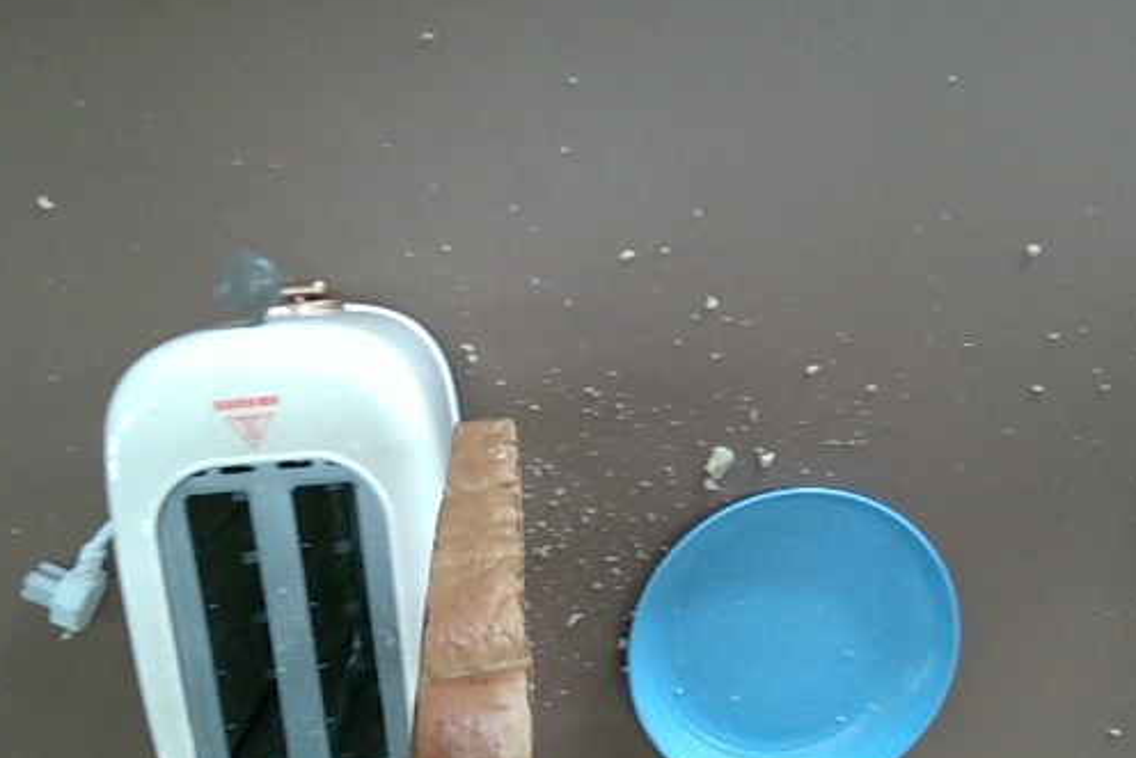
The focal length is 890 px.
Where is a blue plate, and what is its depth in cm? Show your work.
Pixel: (795, 630)
Endpoints: (630, 645), (958, 645)
Apparent span = 958 - 630 = 328 px
True span ≈ 19.4 cm
Distance from the camera = focal length × true span / apparent span = 890 × 19.4 / 328 = 52.6 cm
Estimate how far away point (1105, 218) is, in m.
0.495
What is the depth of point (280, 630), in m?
0.353
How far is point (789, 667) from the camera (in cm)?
54.0
